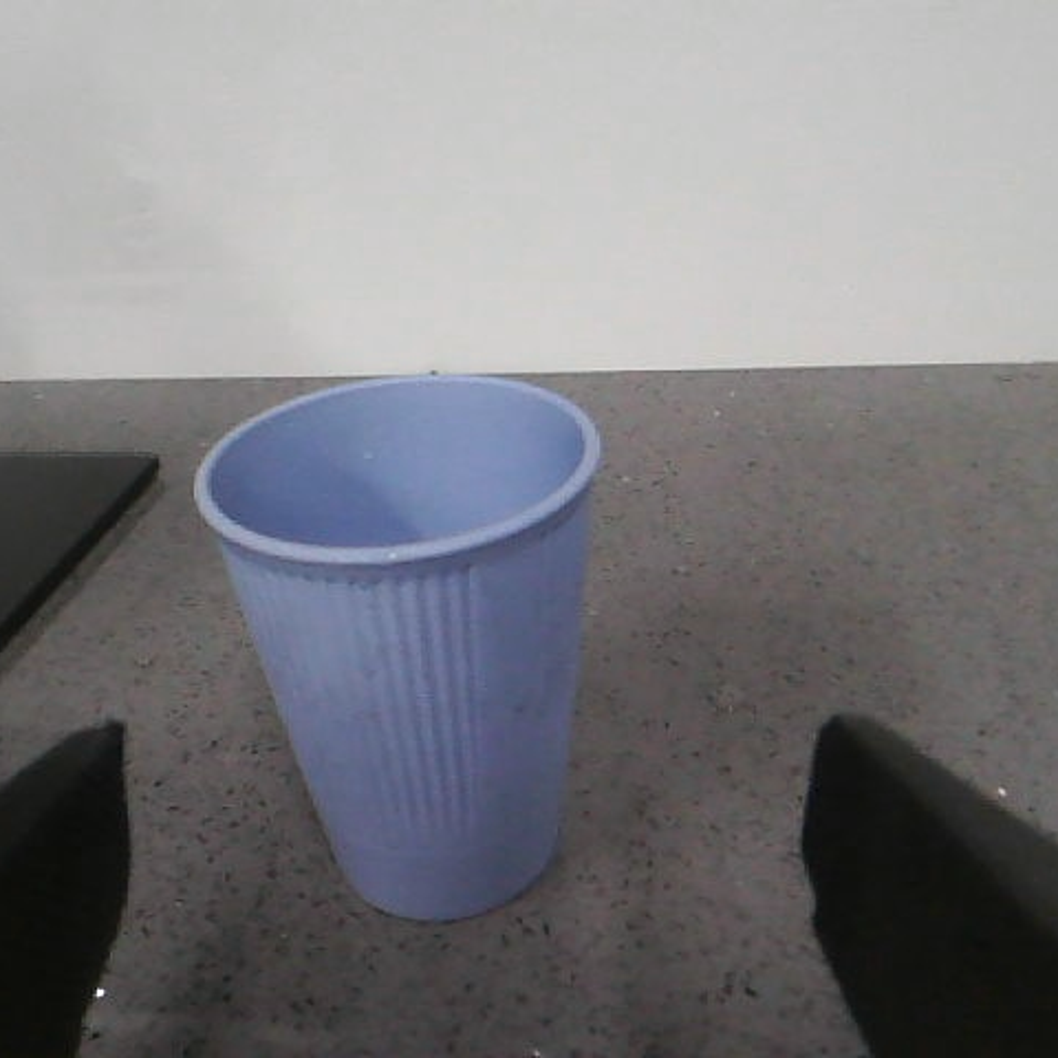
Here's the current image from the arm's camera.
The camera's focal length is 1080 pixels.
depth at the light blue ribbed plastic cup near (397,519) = 26.6 cm
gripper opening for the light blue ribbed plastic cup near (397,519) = 6.7 cm
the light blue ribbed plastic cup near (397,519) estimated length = 12.0 cm
